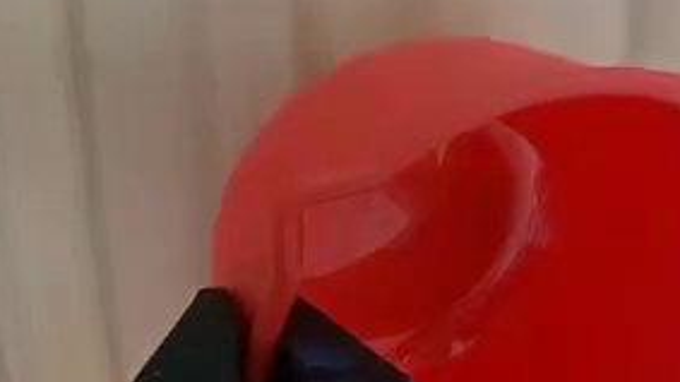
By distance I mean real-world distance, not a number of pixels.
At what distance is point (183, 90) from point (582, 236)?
0.242ft

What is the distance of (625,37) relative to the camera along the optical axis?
0.486 ft

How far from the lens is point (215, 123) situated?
13.7cm

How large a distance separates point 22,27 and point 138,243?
0.146 ft

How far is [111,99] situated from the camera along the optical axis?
0.431ft

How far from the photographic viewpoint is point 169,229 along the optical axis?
142mm

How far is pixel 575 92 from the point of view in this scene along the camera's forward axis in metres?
0.12

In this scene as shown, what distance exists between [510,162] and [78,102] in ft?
0.25

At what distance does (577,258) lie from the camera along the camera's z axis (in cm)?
14.6

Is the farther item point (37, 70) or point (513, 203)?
point (513, 203)

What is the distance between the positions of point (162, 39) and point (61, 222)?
1.51 inches

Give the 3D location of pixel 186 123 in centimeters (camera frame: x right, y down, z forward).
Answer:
(-2.7, -1.2, 13.6)

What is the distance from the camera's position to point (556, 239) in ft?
0.48

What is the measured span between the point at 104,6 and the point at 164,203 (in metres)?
0.04

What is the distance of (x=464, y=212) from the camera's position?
0.484 feet

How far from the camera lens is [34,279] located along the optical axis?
13.9cm

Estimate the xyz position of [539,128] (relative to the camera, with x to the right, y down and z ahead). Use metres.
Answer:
(0.033, -0.011, 0.143)

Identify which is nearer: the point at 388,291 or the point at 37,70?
the point at 37,70

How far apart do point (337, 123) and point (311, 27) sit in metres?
0.02

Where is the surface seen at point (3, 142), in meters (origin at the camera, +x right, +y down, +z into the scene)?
(-0.059, -0.009, 0.129)
